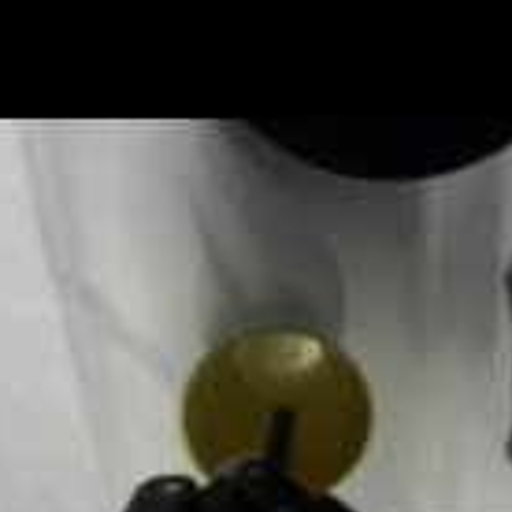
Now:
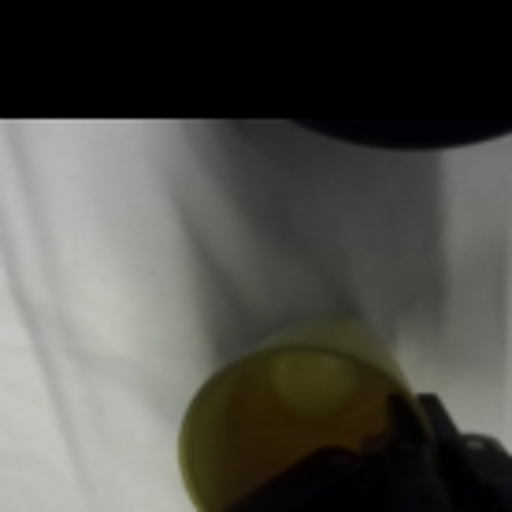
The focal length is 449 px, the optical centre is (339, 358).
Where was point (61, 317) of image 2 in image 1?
[88, 297]
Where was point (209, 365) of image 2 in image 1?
[208, 344]
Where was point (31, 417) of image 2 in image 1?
[56, 382]
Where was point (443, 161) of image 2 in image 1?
[412, 185]
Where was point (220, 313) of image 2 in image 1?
[222, 301]
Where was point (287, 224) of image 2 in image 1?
[282, 230]
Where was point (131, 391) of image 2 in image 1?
[143, 363]
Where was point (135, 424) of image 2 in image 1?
[144, 392]
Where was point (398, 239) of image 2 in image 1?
[373, 247]
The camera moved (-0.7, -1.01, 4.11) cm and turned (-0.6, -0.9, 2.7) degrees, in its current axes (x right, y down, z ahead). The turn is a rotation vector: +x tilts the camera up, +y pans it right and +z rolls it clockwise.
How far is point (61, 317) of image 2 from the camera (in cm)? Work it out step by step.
Same point in image 1: (88, 297)
Lens distortion: small
With the camera's turn undone = (88, 297) rotated by (0.6, 0.9, -2.7) degrees = (94, 304)
Shift in x = 94 - 61 = 33 px
Pixels from centre = 94 - 339 = -245 px
Depth = (focal length * move right - pixels from centre * move ahead) / shift = (449 * (-0.7) - (-245) * 4.11) / 33 = (-314.3 - (-1006.95)) / 33 = 692.65 / 33 = 21.0 cm
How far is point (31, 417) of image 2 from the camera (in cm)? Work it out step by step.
Same point in image 1: (56, 382)
Lens distortion: small
With the camera's turn undone = (56, 382) rotated by (0.6, 0.9, -2.7) degrees = (67, 390)
Shift in x = 67 - 31 = 36 px
Pixels from centre = 67 - 339 = -272 px
Depth = (focal length * move right - pixels from centre * move ahead) / shift = (449 * (-0.7) - (-272) * 4.11) / 36 = (-314.3 - (-1117.92)) / 36 = 803.62 / 36 = 22.3 cm
